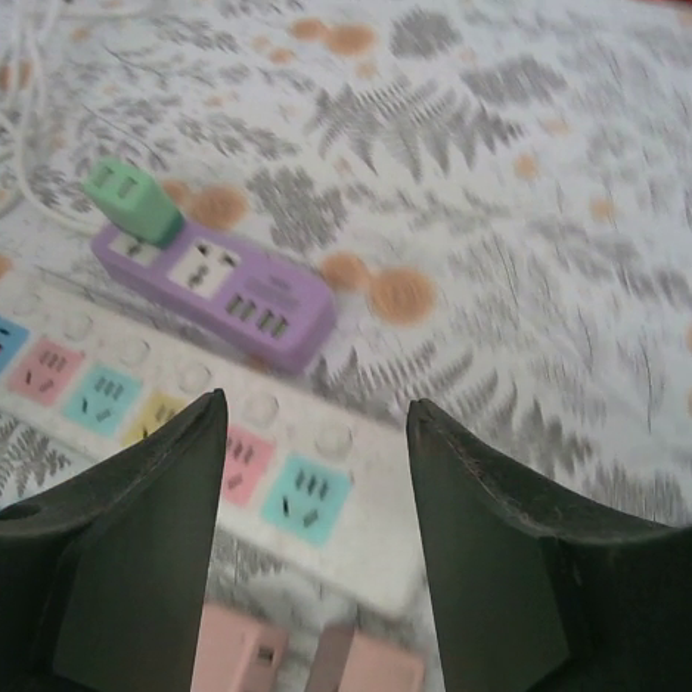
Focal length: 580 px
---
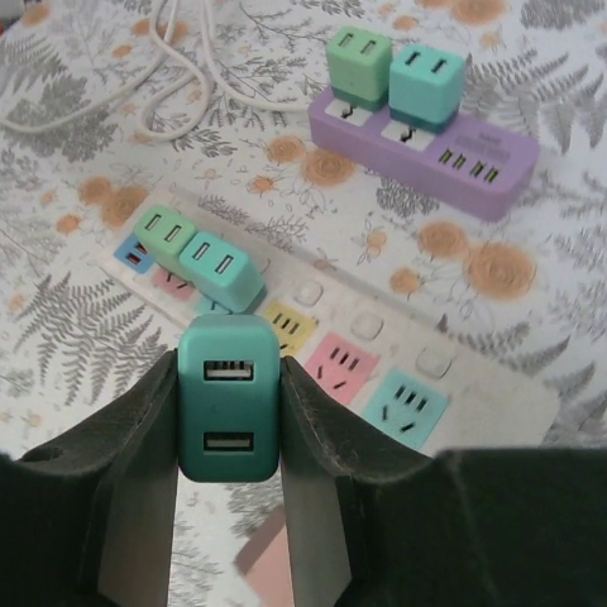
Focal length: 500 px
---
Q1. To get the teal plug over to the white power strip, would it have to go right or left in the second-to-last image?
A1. right

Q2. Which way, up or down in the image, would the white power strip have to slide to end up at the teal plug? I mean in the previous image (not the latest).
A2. up

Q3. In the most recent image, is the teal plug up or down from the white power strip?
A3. up

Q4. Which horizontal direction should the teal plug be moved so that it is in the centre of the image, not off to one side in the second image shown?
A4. left

